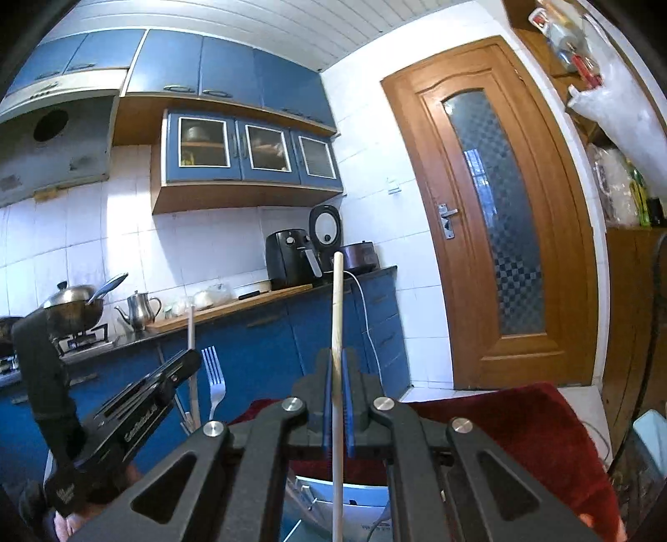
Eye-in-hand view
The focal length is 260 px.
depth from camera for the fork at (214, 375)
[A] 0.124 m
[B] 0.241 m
B
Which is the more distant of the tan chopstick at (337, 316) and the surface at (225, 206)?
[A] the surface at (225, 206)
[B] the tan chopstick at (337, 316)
A
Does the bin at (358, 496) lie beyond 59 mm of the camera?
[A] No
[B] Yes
B
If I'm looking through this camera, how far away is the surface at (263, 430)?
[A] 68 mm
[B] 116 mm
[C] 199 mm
A
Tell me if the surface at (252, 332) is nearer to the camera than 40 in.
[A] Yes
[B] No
A
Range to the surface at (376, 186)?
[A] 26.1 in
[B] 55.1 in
B
